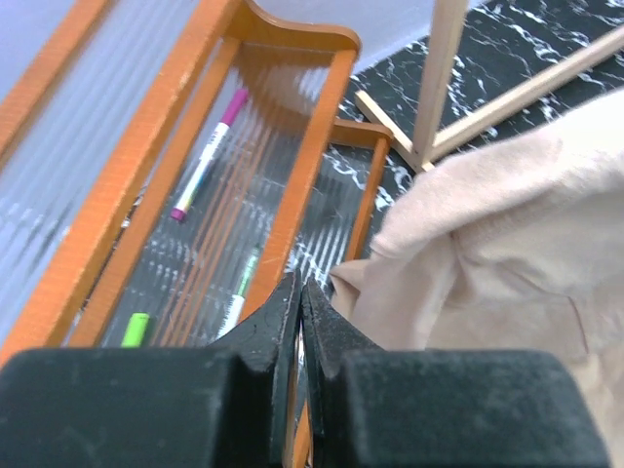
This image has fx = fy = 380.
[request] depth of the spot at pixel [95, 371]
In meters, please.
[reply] 0.032 meters
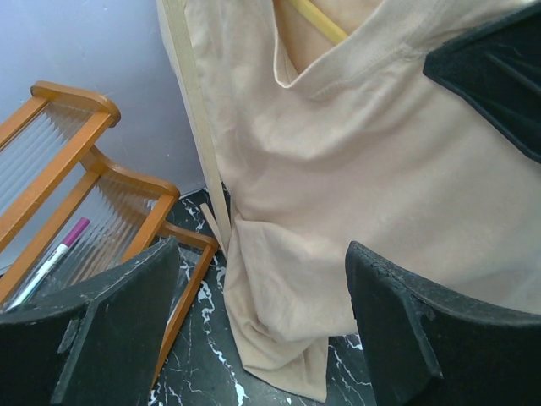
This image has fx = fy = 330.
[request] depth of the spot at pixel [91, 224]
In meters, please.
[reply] 0.442 meters
